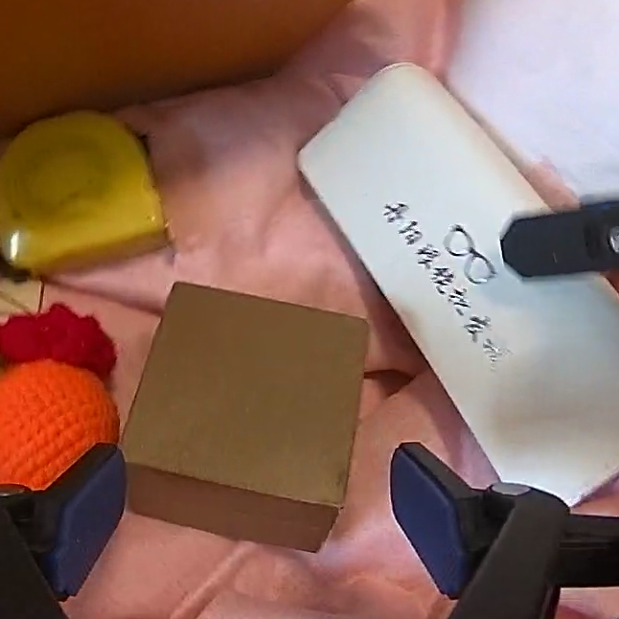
Where in the image can you see the yellow tape measure?
[76, 192]
Does a 26 mm opening suffice to grasp the small gold box at [248, 412] across its width? Write 1 for yes and 0 for no.
0
